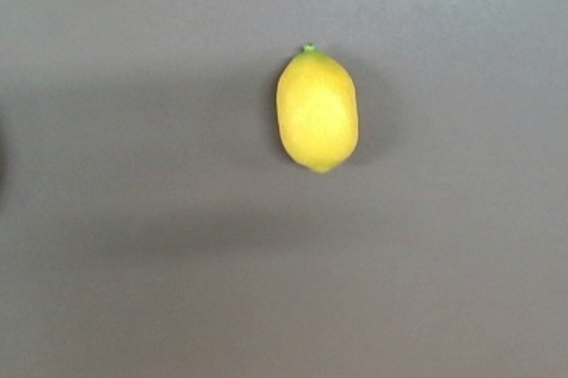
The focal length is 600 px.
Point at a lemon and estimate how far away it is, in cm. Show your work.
Location: (317, 94)
Endpoints: (317, 50), (317, 172)
Apparent size = 172 - 50 = 122 px
Physical size: about 8.8 cm
Depth = focal length * physical size / apparent size = 600 * 8.8 / 122 = 43.3 cm
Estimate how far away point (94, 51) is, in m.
0.460
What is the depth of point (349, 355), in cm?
56.2
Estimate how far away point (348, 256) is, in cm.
52.4
